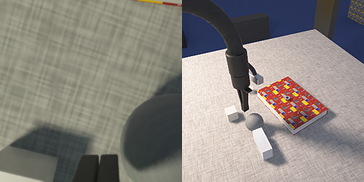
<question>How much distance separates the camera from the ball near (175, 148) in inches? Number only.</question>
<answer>4.4</answer>
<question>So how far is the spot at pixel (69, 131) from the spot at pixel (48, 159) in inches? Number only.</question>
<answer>1.0</answer>
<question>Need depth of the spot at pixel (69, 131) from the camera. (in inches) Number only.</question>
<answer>7.2</answer>
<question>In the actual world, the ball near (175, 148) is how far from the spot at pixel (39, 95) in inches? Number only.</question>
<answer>4.3</answer>
